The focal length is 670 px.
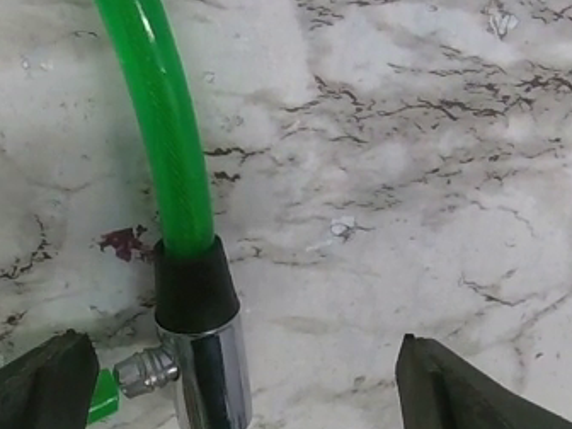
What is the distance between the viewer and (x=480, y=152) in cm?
19.7

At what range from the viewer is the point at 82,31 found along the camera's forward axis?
14.9cm

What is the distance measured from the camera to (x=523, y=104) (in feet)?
0.640

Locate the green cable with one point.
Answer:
(152, 74)

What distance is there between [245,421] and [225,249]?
0.156 feet

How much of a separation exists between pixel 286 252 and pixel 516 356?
10.3cm

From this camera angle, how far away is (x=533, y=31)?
0.187 meters

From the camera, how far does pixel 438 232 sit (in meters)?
0.203

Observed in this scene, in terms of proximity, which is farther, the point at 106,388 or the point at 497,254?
the point at 497,254

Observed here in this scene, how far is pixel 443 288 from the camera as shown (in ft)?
0.694

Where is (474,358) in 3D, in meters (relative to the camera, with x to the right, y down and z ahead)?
(0.065, 0.050, 0.229)

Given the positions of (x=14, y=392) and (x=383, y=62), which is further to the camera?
(x=383, y=62)

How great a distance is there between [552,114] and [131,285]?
13.1 centimetres

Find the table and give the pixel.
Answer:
[542,55]

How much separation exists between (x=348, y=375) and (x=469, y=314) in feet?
0.148

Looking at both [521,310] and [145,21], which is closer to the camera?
[145,21]

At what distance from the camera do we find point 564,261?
22.5 cm

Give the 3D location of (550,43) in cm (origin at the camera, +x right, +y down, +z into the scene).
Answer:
(7.4, -4.7, 19.0)

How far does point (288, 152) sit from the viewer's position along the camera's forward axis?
17.6 cm
